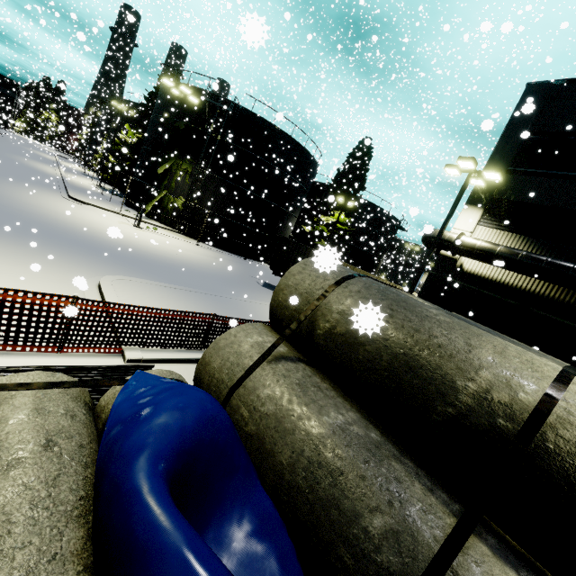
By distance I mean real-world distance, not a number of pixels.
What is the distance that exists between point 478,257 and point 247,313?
10.8m

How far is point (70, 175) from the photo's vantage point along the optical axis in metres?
36.8

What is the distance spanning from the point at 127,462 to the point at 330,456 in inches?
101

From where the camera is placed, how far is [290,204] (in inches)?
1205

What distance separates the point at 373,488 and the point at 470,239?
13.6 meters

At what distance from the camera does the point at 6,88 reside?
67250 millimetres

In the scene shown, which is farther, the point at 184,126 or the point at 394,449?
the point at 184,126

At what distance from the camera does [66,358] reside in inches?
221

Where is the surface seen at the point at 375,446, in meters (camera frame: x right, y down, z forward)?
(1.09, 1.98, 3.59)

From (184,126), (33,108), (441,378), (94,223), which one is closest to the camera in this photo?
(441,378)

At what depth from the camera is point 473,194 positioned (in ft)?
48.7

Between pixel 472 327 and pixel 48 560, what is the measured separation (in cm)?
482

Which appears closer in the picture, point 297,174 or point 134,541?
point 134,541

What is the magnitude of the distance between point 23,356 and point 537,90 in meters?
21.5

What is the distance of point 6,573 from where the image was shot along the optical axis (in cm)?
141

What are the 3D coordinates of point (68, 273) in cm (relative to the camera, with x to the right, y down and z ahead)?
(-723, -49, 950)

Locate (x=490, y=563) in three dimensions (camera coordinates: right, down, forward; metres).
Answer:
(1.84, 2.50, 2.61)

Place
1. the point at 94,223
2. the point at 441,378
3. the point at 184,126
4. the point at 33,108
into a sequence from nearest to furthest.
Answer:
the point at 441,378 → the point at 94,223 → the point at 184,126 → the point at 33,108

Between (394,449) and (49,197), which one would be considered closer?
(394,449)

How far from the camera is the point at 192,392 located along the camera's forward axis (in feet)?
8.11

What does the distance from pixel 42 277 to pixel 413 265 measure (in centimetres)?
8178

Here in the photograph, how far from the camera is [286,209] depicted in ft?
99.9

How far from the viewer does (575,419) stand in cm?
282
